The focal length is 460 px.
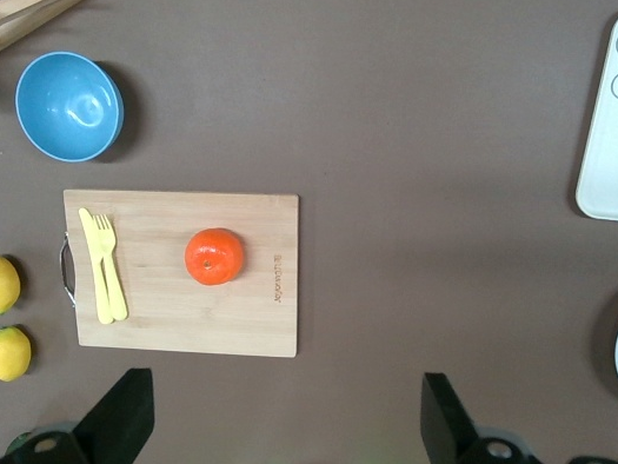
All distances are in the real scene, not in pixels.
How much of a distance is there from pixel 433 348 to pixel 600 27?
0.475 meters

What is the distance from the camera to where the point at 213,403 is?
0.711 meters

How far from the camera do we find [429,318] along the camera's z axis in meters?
0.655

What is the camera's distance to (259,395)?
70.2 cm

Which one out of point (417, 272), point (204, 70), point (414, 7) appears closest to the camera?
point (414, 7)

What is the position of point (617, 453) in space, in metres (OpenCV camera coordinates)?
(0.466, 0.335, 0.680)

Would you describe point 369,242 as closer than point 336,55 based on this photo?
No

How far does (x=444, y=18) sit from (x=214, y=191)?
376mm

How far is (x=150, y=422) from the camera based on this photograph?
5.99 inches

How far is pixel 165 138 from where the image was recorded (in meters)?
0.626

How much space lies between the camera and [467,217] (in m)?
0.619

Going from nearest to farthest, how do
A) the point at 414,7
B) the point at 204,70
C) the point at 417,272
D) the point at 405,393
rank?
1. the point at 414,7
2. the point at 204,70
3. the point at 417,272
4. the point at 405,393

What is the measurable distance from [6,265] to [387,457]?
63.7cm

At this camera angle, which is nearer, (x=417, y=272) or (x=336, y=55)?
(x=336, y=55)

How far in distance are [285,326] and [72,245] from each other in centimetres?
32.8

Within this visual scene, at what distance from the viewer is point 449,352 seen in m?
0.664

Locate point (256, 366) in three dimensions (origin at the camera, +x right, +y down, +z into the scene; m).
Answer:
(-0.080, 0.203, 0.692)

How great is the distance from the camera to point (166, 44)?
59.8 cm

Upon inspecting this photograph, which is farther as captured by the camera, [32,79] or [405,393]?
[405,393]

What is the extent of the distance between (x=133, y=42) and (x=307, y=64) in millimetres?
233

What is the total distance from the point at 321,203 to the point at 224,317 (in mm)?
219

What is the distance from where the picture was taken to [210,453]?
2.403 ft

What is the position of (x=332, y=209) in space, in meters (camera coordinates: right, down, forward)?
(0.033, -0.032, 0.631)
